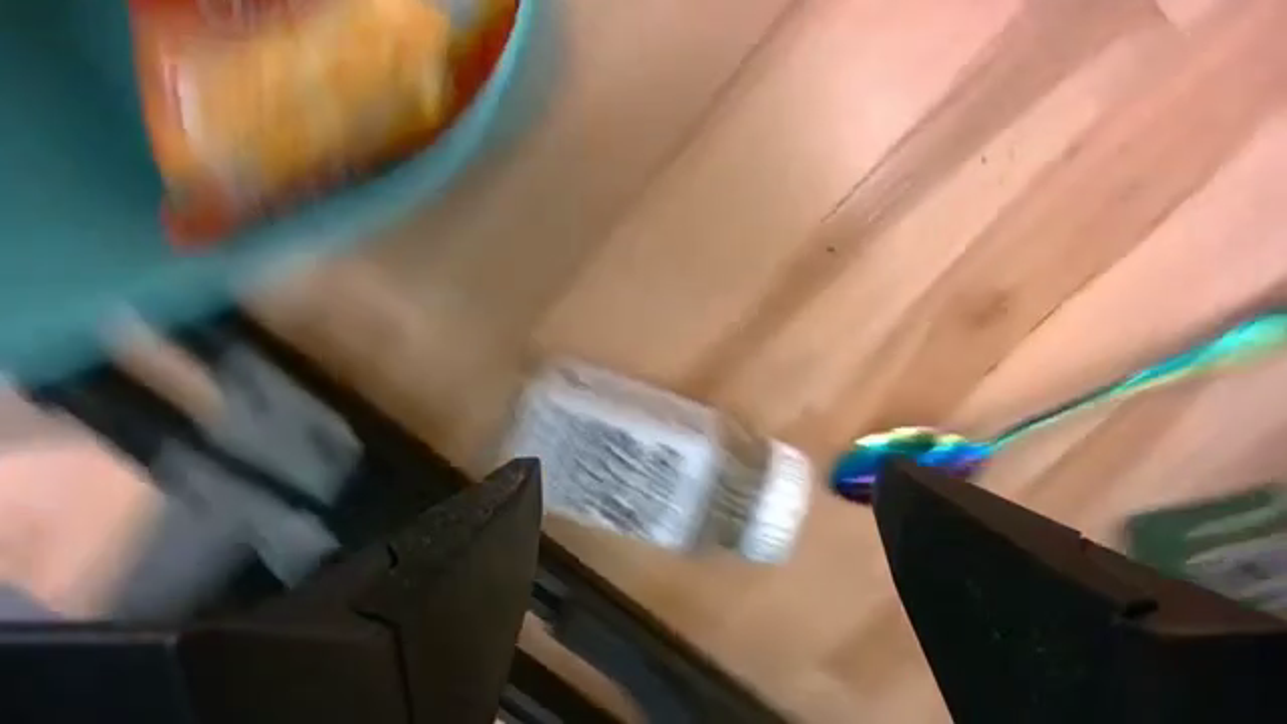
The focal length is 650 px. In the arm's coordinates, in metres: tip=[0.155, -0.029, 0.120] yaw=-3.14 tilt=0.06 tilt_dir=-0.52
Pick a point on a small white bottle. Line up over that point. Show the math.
Small white bottle: pixel (654, 483)
Going straight down, the gripper lands at: (698, 303)
Offset right in the image ≈ -0.014 m
Offset up in the image ≈ -0.052 m
Image right, in the arm's axes = (cos(yaw), sin(yaw)) = (cos(-3.14), sin(-3.14)) = (-1.000, -0.002)
Image up, in the arm's axes = (-sin(yaw), cos(yaw)) = (0.002, -1.000)
Move = offset right × image right + offset up × image up = -0.014 × (-1.000, -0.002) + (-0.052) × (0.002, -1.000) = (0.014, 0.052) m
Target = tip + move = (0.155, -0.029) + (0.014, 0.052) = (0.169, 0.023) m
Length of the move = √(0.014² + 0.052²) = 0.054 m
Lined up before the move (within 0.02 m)? 0.054 ≥ 0.02, so no
